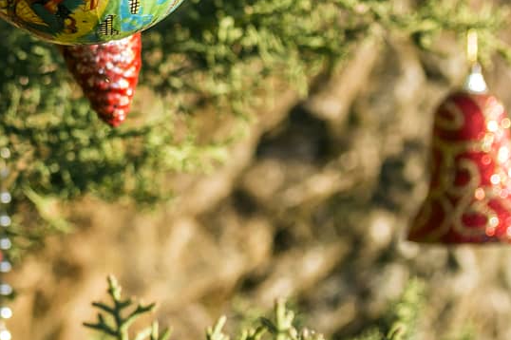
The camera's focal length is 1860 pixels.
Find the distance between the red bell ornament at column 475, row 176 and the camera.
653 mm
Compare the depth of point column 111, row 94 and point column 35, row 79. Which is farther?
Point column 35, row 79
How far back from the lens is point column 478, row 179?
653 mm
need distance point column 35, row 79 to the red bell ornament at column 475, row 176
161 mm
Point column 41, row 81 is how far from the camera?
626 mm
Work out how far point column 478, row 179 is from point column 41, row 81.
159 mm
